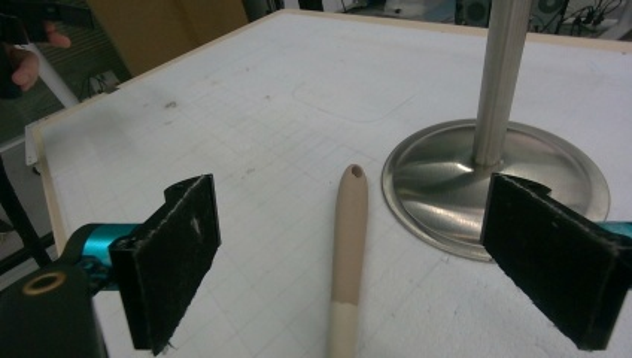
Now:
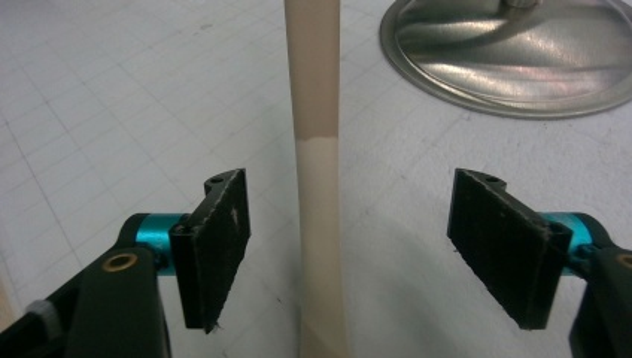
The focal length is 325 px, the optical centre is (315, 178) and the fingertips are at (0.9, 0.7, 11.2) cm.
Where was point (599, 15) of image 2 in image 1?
[555, 161]
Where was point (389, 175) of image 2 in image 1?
[382, 313]
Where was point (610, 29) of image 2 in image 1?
[563, 171]
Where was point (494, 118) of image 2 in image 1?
[467, 261]
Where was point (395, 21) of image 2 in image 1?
[394, 167]
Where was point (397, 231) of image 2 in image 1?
out of view
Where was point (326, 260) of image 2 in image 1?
out of view
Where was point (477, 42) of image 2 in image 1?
[456, 183]
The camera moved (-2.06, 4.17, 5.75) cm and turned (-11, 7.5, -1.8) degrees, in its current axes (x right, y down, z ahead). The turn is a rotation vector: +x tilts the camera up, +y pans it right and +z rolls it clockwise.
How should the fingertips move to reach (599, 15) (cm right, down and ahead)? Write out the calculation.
In image 1: (555, 161)
Lens distortion: small
With the camera's turn undone = (555, 161) rotated by (11, -7.5, 1.8) degrees = (501, 108)
Parallax in x = 501 − 599 = -98 px
Pixels from centre = 501 − 315 = 186 px
Depth = (focal length × move right − pixels from centre × move ahead) ÷ parallax = (325 × (-2.06) − 186 × 5.75) ÷ (-98) = (-669.5 − 1069.5) ÷ (-98) = -1739 ÷ (-98) = 17.7 cm
Right of the camera ≈ 15.6 cm
Down from the camera ≈ -8.9 cm
Offset = (right, down, depth) − fingertips = (15.6, -8.9, 17.7) − (0.9, 0.7, 11.2) = (14.7, -9.6, 6.5) cm
Is that point where the fingertips would close? no
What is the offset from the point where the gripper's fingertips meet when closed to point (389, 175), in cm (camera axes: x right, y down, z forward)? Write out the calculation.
In image 1: (382, 313)
Lens distortion: small
With the camera's turn undone = (382, 313) rotated by (11, -7.5, 1.8) degrees = (333, 244)
Parallax in y = 244 − 175 = 69 px
Pixels from centre = 244 − 178 = 66 px
Depth = (focal length × move down − pixels from centre × move ahead) ÷ parallax = (325 × 4.17 − 66 × 5.75) ÷ 69 = (1355.25 − 379.5) ÷ 69 = 975.75 ÷ 69 = 14.1 cm
Right of the camera = (x − centre x) × depth ÷ focal length = (389 − 315) × 14.1 ÷ 325 = 3.2 cm
Down from the camera = (y − centre y) × depth ÷ focal length = (175 − 178) × 14.1 ÷ 325 = -0.1 cm
Offset = (right, down, depth) − fingertips = (3.2, -0.1, 14.1) − (0.9, 0.7, 11.2) = (2.3, -0.8, 2.9) cm
Is that point where the fingertips would close? no
